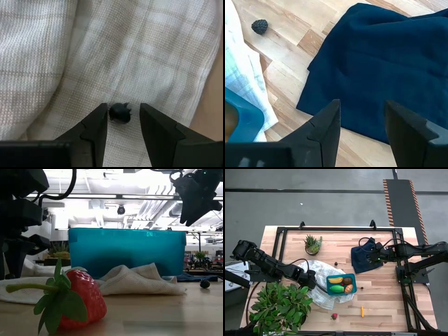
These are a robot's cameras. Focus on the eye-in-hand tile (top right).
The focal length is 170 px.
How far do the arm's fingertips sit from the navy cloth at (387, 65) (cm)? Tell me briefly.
The separation between the fingertips and the navy cloth at (387, 65) measures 16.5 cm.

